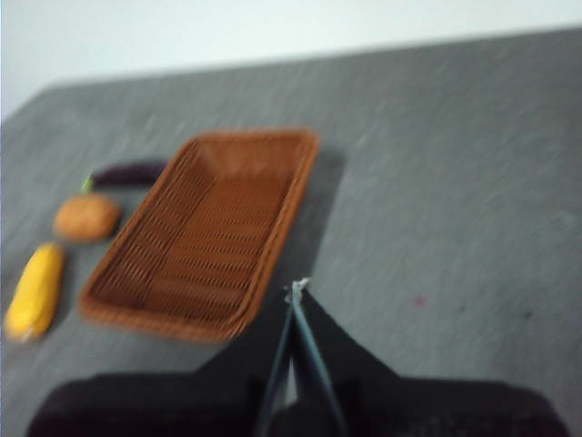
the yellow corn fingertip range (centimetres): 45
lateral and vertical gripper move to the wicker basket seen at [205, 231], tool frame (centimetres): 11 to the left / 13 down
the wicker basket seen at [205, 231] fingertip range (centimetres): 38
